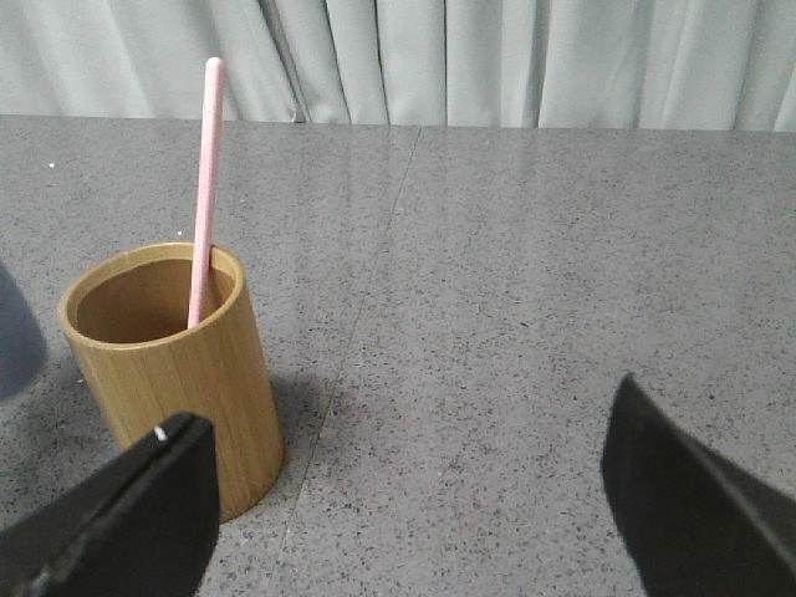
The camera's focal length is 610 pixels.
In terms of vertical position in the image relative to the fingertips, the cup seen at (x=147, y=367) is further up.
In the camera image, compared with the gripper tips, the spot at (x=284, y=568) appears lower.
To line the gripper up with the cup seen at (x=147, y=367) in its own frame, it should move 10.7 cm left and 5.2 cm down.
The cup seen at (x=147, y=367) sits 17.6 cm from the gripper's fingertips.
